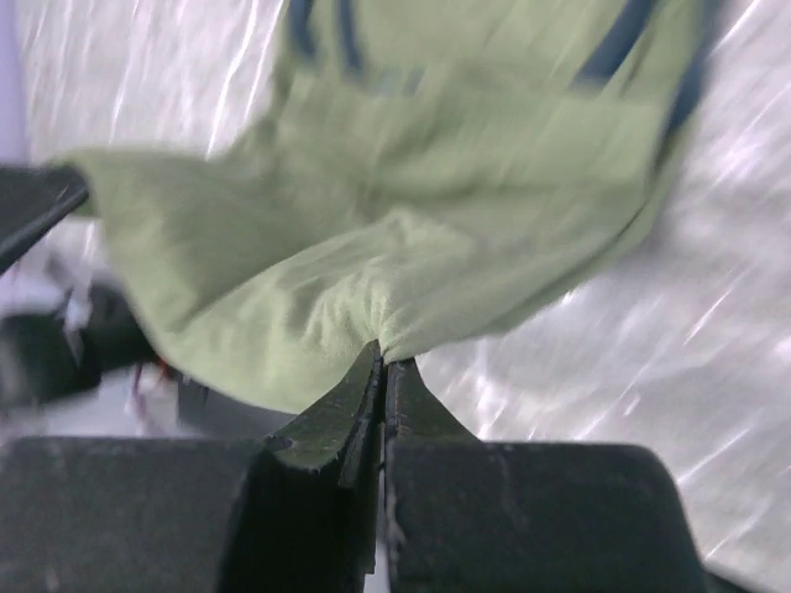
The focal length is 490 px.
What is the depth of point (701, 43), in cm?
22.1
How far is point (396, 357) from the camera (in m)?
0.128
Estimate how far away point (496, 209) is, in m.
0.265
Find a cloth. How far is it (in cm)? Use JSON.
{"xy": [454, 157], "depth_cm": 28.0}
